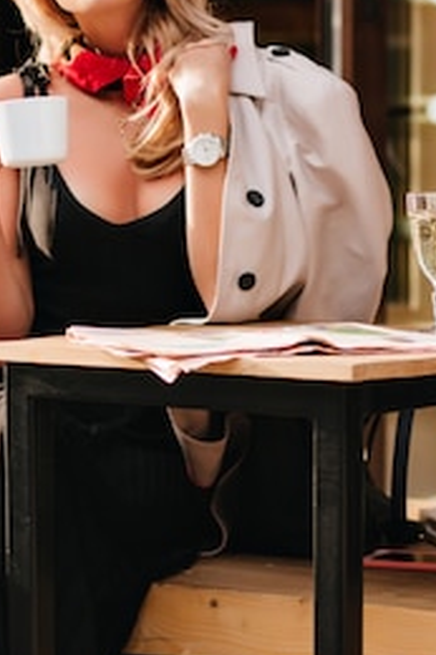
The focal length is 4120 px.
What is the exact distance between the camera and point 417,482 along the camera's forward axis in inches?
298

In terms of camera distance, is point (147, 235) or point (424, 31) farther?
point (424, 31)

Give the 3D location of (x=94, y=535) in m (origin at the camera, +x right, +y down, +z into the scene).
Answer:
(-0.14, 0.24, 4.68)

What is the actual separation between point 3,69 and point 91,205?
4.11 meters

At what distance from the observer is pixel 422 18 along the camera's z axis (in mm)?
7461

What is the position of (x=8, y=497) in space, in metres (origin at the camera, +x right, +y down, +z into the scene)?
(-0.23, 0.19, 4.49)

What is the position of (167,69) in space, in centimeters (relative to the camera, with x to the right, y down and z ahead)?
(-6, -30, 487)

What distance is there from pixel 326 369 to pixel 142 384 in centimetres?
27

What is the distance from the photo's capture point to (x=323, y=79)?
16.2 ft

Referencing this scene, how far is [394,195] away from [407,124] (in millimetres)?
129

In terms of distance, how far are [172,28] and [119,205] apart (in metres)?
0.22

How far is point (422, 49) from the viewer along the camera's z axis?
7476 millimetres

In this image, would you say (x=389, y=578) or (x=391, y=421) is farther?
(x=391, y=421)

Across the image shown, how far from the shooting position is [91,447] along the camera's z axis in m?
4.76

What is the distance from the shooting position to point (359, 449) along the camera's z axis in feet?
13.7

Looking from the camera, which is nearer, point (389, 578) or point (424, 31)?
point (389, 578)

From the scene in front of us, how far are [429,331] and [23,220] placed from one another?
58 cm

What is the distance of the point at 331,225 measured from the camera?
4.92 meters

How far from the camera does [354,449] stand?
13.6ft

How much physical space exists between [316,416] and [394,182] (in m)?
3.33

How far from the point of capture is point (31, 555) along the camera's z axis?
448 centimetres
